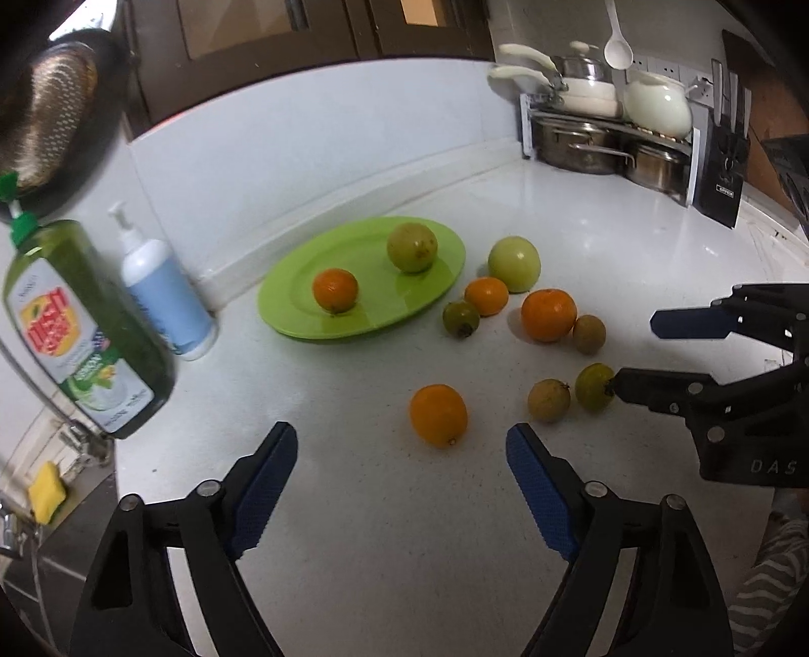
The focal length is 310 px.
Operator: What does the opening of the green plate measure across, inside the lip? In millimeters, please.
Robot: About 196 millimeters
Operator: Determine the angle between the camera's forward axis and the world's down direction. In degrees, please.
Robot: About 48°
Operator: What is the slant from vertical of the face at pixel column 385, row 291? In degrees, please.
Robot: About 87°
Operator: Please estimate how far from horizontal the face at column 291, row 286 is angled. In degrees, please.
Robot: About 23°
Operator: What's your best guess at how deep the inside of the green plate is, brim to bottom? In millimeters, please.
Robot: About 16 millimeters
